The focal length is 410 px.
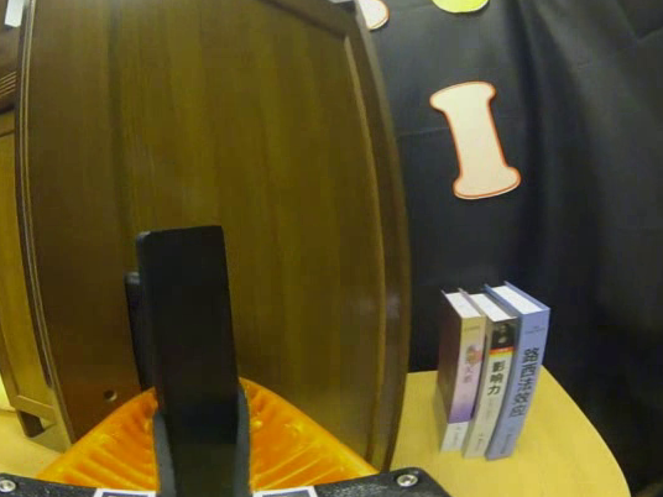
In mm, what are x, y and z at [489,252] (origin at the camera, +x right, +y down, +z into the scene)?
(338, 18, 798)

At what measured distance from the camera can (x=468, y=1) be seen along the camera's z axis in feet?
2.332

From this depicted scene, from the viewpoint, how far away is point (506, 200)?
30.60 inches

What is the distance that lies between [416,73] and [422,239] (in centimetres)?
39.1

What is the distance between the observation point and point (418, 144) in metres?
0.789

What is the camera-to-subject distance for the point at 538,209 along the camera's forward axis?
765 millimetres

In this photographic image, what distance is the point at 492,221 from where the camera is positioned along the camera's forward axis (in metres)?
0.787

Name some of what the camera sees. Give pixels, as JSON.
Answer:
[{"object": "table", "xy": [560, 481]}]

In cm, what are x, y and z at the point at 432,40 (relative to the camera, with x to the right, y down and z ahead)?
(25.9, -49.2, 74.8)

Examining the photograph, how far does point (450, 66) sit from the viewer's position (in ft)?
2.468

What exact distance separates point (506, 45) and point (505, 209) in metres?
0.404

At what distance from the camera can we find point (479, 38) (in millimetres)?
731

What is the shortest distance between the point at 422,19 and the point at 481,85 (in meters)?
0.213

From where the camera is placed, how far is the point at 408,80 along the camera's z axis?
0.770 meters
